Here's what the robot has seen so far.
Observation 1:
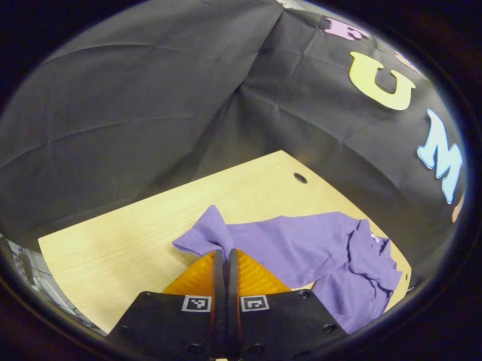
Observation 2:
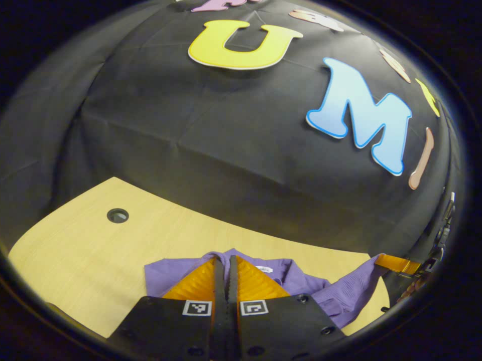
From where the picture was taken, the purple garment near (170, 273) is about 22.6 centimeters away.
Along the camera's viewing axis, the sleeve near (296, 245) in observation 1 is 26.8 centimeters out.
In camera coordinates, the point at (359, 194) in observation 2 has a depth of 39.8 centimeters.
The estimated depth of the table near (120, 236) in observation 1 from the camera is 18.3 centimeters.
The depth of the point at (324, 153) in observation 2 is 40.7 centimeters.
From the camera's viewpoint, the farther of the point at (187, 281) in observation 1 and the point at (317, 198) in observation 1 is the point at (317, 198) in observation 1.
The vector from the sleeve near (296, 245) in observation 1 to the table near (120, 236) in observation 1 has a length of 30.6 centimeters.
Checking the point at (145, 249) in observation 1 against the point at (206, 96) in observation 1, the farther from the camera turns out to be the point at (206, 96) in observation 1.
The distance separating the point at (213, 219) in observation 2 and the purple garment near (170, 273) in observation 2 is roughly 25.1 centimeters.
